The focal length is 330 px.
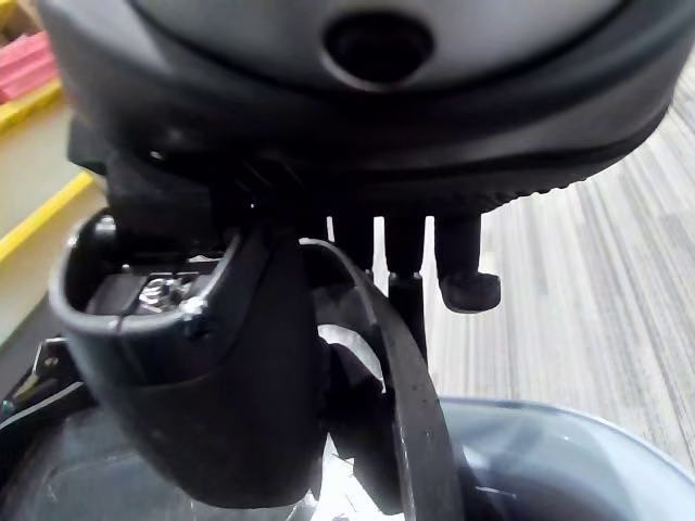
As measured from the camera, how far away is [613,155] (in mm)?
62

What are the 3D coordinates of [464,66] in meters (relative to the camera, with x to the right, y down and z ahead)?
(0.015, -0.028, 0.046)

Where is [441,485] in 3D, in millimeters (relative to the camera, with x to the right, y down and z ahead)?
(17, 44, 65)

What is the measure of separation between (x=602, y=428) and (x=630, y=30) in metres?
0.11

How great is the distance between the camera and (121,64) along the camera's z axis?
0.05 m

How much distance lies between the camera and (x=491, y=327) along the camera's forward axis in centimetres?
68.0

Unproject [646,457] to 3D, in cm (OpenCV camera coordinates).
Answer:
(6.9, 4.5, 7.6)

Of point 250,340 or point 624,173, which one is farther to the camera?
point 624,173

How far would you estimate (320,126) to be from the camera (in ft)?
0.18

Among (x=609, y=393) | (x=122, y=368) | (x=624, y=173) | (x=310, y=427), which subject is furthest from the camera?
(x=624, y=173)

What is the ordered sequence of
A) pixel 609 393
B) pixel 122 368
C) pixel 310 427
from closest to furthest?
pixel 122 368 → pixel 310 427 → pixel 609 393

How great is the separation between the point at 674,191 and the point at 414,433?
85.8 centimetres

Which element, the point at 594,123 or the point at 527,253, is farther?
the point at 527,253

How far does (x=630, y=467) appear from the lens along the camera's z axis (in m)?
0.07

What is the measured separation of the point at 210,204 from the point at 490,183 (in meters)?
0.05

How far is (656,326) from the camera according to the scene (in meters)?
0.54

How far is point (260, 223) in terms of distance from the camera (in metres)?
0.06

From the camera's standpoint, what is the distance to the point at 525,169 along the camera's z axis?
61 mm

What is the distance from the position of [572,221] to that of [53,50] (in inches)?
33.30

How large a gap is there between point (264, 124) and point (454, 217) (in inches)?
3.09

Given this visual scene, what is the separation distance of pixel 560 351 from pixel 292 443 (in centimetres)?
66.1

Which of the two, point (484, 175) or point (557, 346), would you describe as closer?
point (484, 175)

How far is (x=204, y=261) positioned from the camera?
0.06m
